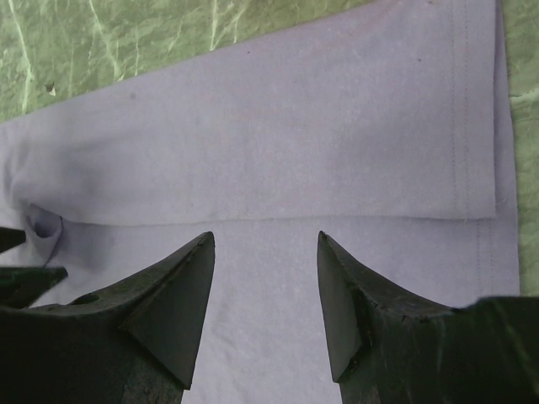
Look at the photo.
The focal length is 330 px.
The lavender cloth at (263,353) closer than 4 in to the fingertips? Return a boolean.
false
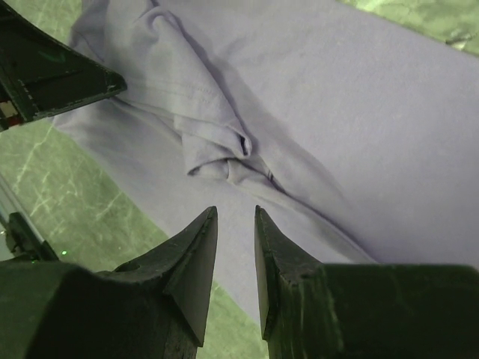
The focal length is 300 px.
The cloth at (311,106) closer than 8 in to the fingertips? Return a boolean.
true
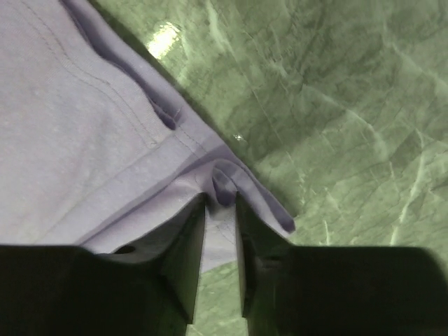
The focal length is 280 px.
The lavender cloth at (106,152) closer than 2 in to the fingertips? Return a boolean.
false
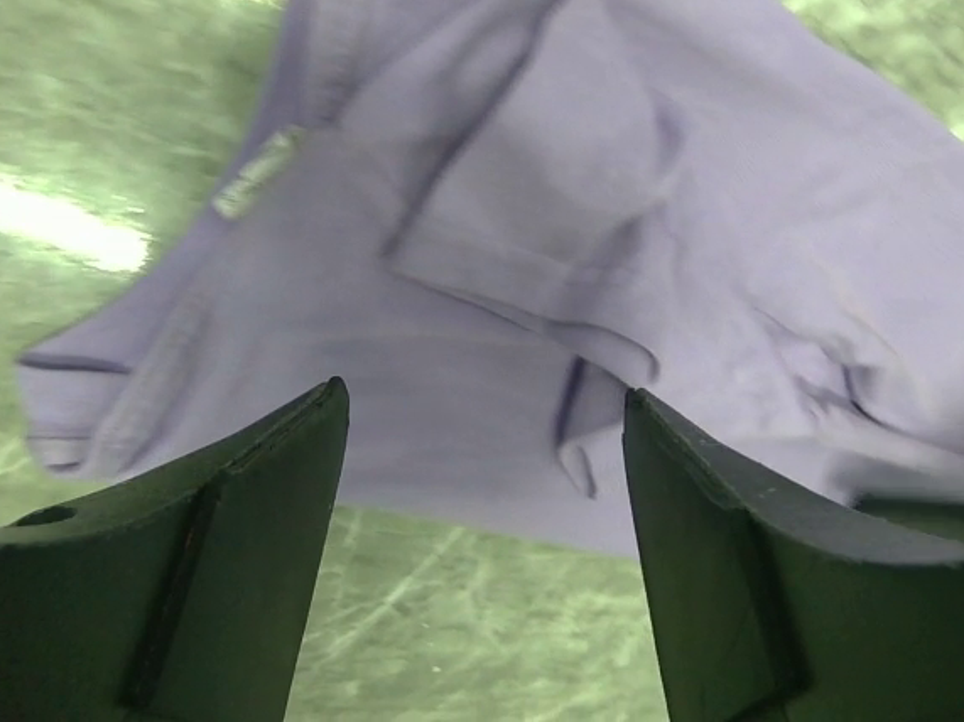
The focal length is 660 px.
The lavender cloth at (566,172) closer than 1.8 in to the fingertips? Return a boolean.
false
